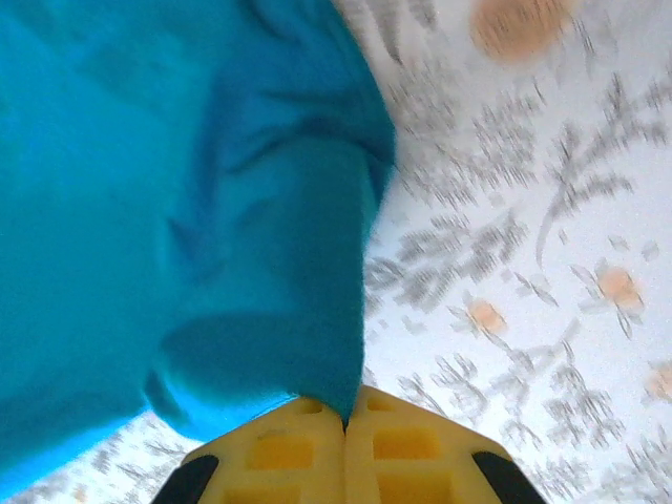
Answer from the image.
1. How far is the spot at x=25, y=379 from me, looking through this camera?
Approx. 0.288 m
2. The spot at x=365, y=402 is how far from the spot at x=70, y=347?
Approx. 0.271 m
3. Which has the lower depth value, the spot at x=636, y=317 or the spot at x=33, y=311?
The spot at x=636, y=317
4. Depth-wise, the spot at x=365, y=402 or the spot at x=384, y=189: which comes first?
The spot at x=365, y=402
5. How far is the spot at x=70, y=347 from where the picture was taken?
Approx. 0.275 m
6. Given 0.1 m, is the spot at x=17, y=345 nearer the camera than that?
No
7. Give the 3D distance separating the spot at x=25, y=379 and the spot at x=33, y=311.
Approx. 0.049 m
